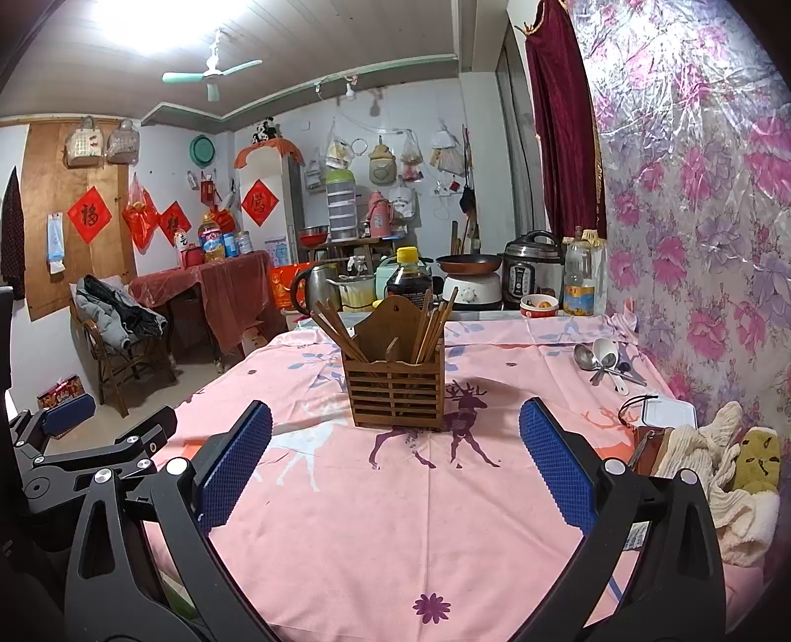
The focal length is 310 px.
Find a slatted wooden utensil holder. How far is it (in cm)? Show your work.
Position in the image: (388, 393)
Endpoints: (393, 296), (393, 425)
Size in the image = 425 - 296 = 129 px
Actual size ≈ 20.4 cm
Distance from the camera = focal length * actual size / size in the image = 310 * 20.4 / 129 = 49.0 cm
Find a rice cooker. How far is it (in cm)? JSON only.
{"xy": [531, 263], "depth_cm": 99.2}
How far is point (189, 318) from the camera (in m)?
2.202
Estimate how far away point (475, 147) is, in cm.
214.9
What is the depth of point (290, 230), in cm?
255.2
